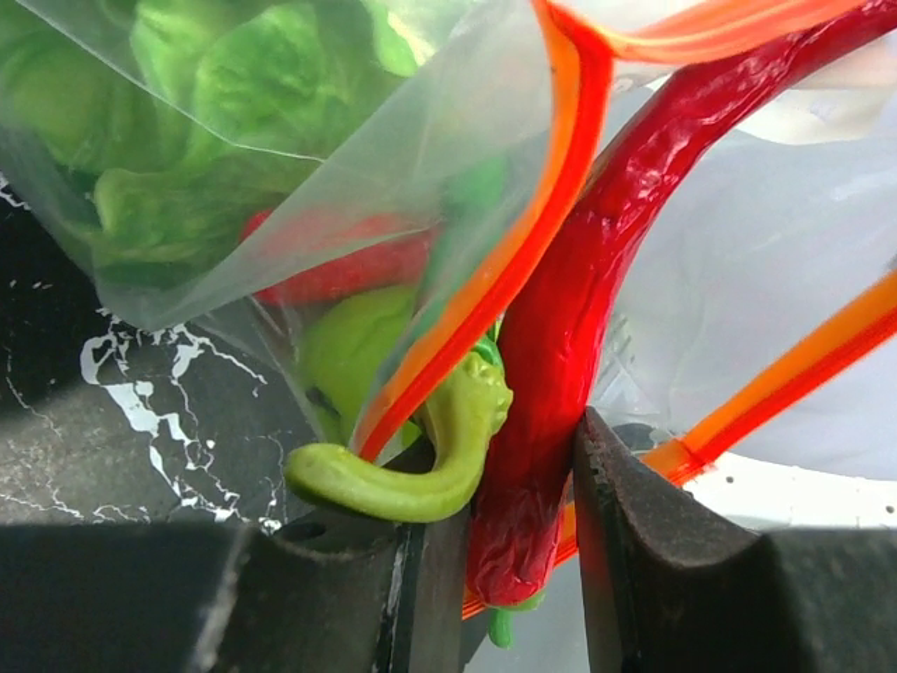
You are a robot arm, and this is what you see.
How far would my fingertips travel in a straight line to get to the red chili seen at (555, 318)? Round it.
It's 4 cm.

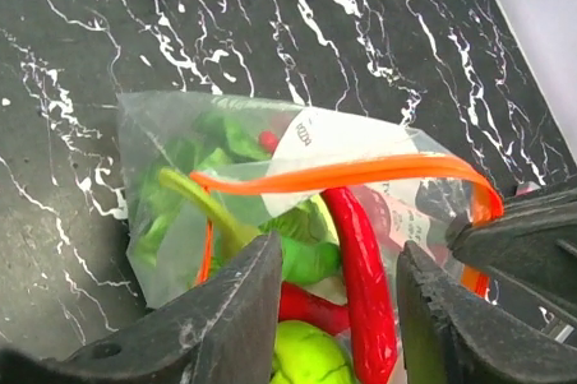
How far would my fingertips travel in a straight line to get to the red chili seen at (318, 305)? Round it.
It's 14 cm.

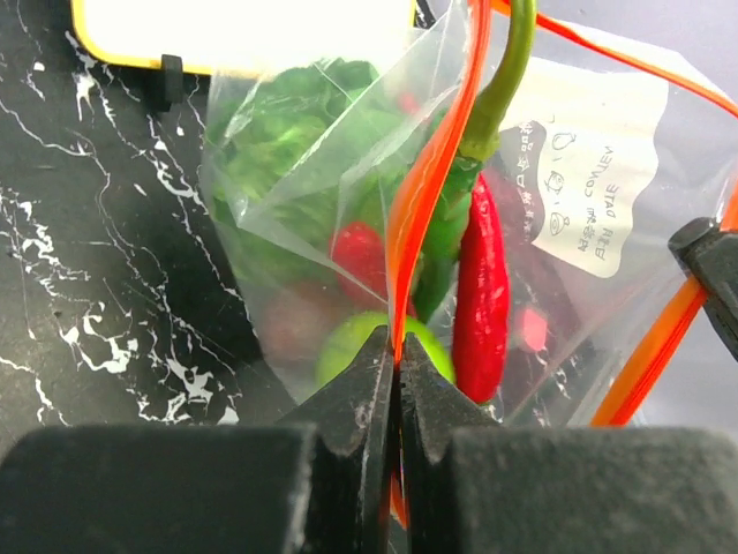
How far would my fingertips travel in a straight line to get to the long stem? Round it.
It's 9 cm.

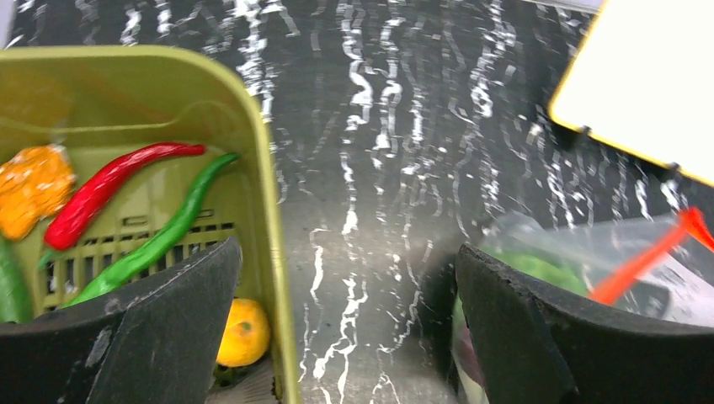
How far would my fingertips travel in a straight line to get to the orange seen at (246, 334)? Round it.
It's 20 cm.

